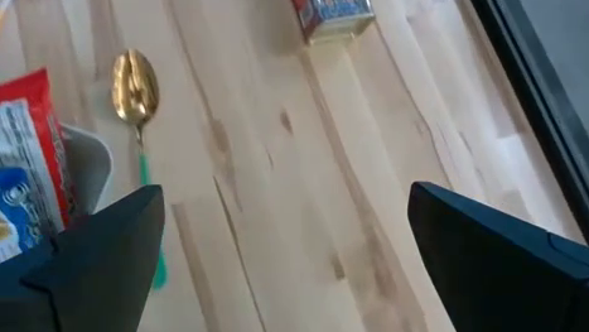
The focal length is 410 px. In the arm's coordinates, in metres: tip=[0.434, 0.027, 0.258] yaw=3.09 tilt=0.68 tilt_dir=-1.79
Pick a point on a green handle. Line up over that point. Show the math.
Green handle: at (143, 172)
Going straight down, the gripper lands at: (227, 248)
Error right in the image ≈ -0.075 m
Error up in the image ≈ 0.064 m
Image right, in the arm's axes = (cos(yaw), sin(yaw)) = (cos(3.09), sin(3.09)) = (-0.999, 0.052)
Image up, in the arm's axes = (-sin(yaw), cos(yaw)) = (-0.052, -0.999)
Move = error right × image right + error up × image up = -0.075 × (-0.999, 0.052) + 0.064 × (-0.052, -0.999) = (0.072, -0.068) m
Target = tip + move = (0.434, 0.027) + (0.072, -0.068) = (0.506, -0.041) m
Distance to move = √(0.072² + (-0.068)²) = 0.099 m
Lined up already (within 0.02 m)? 0.099 ≥ 0.02, so no
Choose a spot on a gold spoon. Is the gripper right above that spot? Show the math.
Gold spoon: at (135, 87)
Going straight down, the gripper lands at: (227, 248)
Error right in the image ≈ -0.085 m
Error up in the image ≈ 0.133 m
Image right, in the arm's axes = (cos(yaw), sin(yaw)) = (cos(3.09), sin(3.09)) = (-0.999, 0.052)
Image up, in the arm's axes = (-sin(yaw), cos(yaw)) = (-0.052, -0.999)
Move = error right × image right + error up × image up = -0.085 × (-0.999, 0.052) + 0.133 × (-0.052, -0.999) = (0.078, -0.137) m
Target = tip + move = (0.434, 0.027) + (0.078, -0.137) = (0.512, -0.110) m
Distance to move = √(0.078² + (-0.137)²) = 0.158 m
Lined up (within 0.02 m)? 0.158 ≥ 0.02, so no
